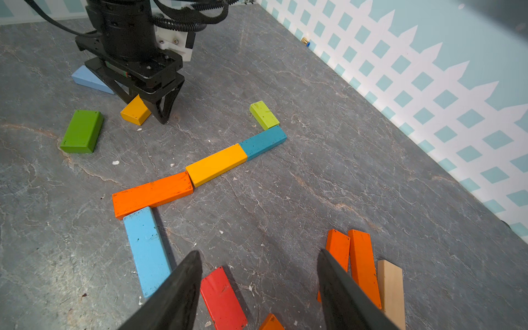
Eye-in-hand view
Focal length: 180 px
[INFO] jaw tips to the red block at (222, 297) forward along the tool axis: 2.2 in.
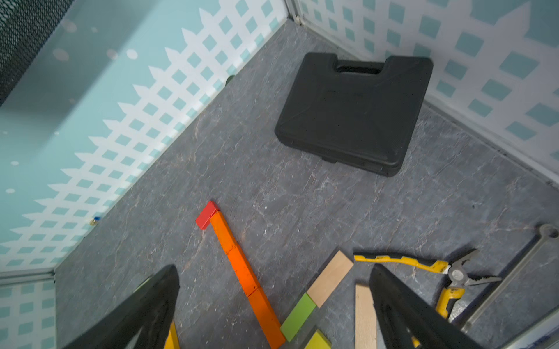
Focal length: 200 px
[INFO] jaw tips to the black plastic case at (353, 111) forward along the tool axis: 11.4 in.
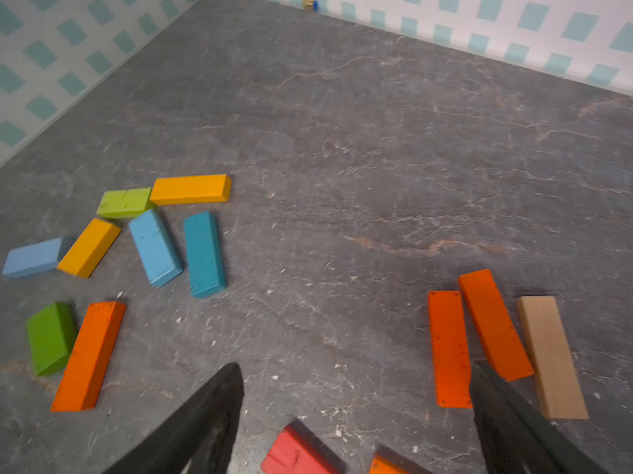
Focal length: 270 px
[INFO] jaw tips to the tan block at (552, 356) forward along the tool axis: 3.9 in.
